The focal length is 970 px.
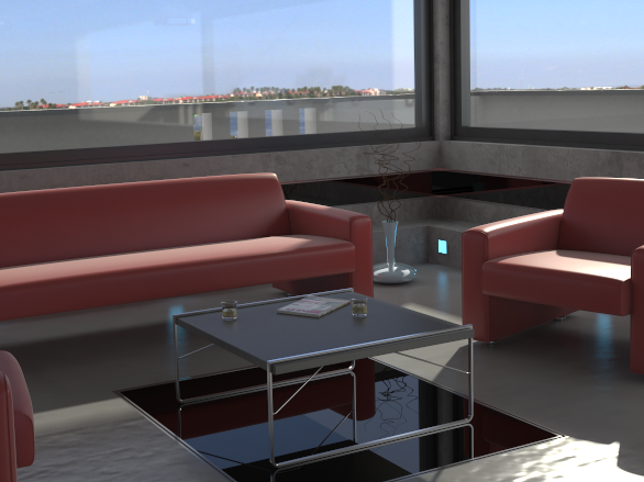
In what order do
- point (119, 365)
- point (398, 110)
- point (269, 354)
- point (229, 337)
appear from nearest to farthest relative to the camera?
point (269, 354) < point (229, 337) < point (119, 365) < point (398, 110)

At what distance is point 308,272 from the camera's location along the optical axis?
5906mm

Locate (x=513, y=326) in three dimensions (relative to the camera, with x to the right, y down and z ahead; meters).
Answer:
(1.09, 0.48, 5.71)

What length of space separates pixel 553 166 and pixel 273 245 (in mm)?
2535

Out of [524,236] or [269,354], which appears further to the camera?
[524,236]

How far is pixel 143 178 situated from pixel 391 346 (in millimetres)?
3481

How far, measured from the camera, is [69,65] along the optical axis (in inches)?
268

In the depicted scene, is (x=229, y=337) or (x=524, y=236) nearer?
(x=229, y=337)

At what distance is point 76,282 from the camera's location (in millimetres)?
5136

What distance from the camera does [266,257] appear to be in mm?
5744

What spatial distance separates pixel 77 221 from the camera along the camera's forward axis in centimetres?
596

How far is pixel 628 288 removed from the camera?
4913 millimetres

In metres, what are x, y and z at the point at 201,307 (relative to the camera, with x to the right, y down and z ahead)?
(-0.82, 0.46, 6.63)

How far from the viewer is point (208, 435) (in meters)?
4.26

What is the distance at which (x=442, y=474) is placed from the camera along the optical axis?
151 inches

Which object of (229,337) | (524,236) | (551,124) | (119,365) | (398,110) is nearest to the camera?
(229,337)

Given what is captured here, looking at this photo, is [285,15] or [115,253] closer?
[115,253]

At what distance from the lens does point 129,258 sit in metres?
5.63

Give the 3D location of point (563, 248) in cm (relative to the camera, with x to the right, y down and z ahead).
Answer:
(143, 4, 595)

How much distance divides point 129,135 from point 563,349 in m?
3.45

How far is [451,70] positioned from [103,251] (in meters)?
3.77

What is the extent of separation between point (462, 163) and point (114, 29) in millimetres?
3109

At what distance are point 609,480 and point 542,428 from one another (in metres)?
0.56
